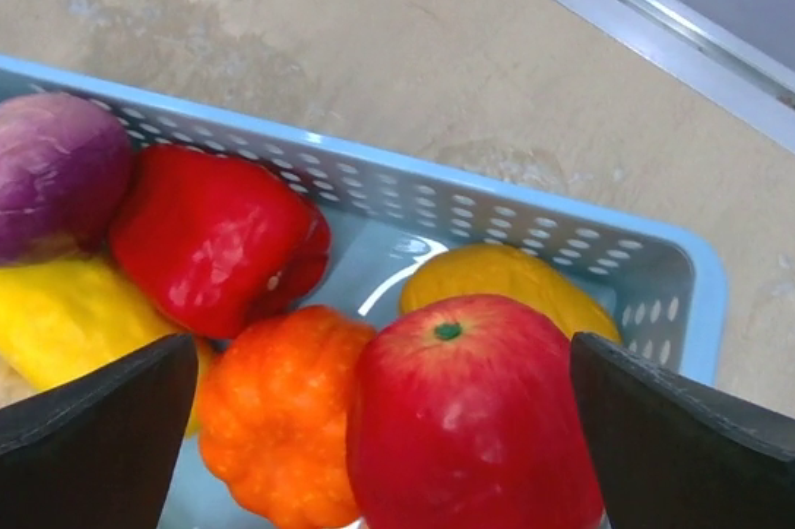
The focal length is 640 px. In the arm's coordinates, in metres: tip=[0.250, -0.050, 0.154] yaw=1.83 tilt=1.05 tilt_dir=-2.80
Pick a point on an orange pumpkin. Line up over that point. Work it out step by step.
Orange pumpkin: pixel (278, 414)
Where the gripper would land: (394, 358)
Gap right in the image ≈ -0.045 m
Gap up in the image ≈ -0.015 m
Image right, in the arm's axes = (cos(yaw), sin(yaw)) = (cos(1.83), sin(1.83)) = (-0.256, 0.967)
Image up, in the arm's axes = (-sin(yaw), cos(yaw)) = (-0.967, -0.256)
Move = gap right · image right + gap up · image up = -0.045 · (-0.256, 0.967) + (-0.015) · (-0.967, -0.256) = (0.026, -0.040) m
New position = tip + move = (0.250, -0.050) + (0.026, -0.040) = (0.276, -0.090) m
Distance to move = √(0.026² + (-0.040)²) = 0.048 m
Lined up to begin with (within 0.02 m)? 0.048 ≥ 0.02, so no
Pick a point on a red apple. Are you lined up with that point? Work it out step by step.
Red apple: pixel (477, 428)
Where the gripper would land: (394, 358)
Gap right in the image ≈ 0.022 m
Gap up in the image ≈ -0.017 m
Image right, in the arm's axes = (cos(yaw), sin(yaw)) = (cos(1.83), sin(1.83)) = (-0.256, 0.967)
Image up, in the arm's axes = (-sin(yaw), cos(yaw)) = (-0.967, -0.256)
Move = gap right · image right + gap up · image up = 0.022 · (-0.256, 0.967) + (-0.017) · (-0.967, -0.256) = (0.011, 0.026) m
New position = tip + move = (0.250, -0.050) + (0.011, 0.026) = (0.261, -0.024) m
Distance to move = √(0.011² + 0.026²) = 0.028 m
Lined up (within 0.02 m)? 0.028 ≥ 0.02, so no
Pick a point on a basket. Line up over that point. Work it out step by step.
Basket: pixel (342, 149)
Where the gripper would land: (394, 358)
Gap right in the image ≈ -0.020 m
Gap up in the image ≈ 0.073 m
Image right, in the arm's axes = (cos(yaw), sin(yaw)) = (cos(1.83), sin(1.83)) = (-0.256, 0.967)
Image up, in the arm's axes = (-sin(yaw), cos(yaw)) = (-0.967, -0.256)
Move = gap right · image right + gap up · image up = -0.020 · (-0.256, 0.967) + 0.073 · (-0.967, -0.256) = (-0.065, -0.038) m
New position = tip + move = (0.250, -0.050) + (-0.065, -0.038) = (0.185, -0.088) m
Distance to move = √((-0.065)² + (-0.038)²) = 0.075 m
Lined up to begin with (within 0.02 m)? 0.075 ≥ 0.02, so no
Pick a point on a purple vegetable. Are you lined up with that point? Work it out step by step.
Purple vegetable: pixel (22, 177)
Where the gripper would land: (394, 358)
Gap right in the image ≈ -0.121 m
Gap up in the image ≈ 0.059 m
Image right, in the arm's axes = (cos(yaw), sin(yaw)) = (cos(1.83), sin(1.83)) = (-0.256, 0.967)
Image up, in the arm's axes = (-sin(yaw), cos(yaw)) = (-0.967, -0.256)
Move = gap right · image right + gap up · image up = -0.121 · (-0.256, 0.967) + 0.059 · (-0.967, -0.256) = (-0.026, -0.132) m
New position = tip + move = (0.250, -0.050) + (-0.026, -0.132) = (0.224, -0.182) m
Distance to move = √((-0.026)² + (-0.132)²) = 0.135 m
Lined up (within 0.02 m)? 0.135 ≥ 0.02, so no
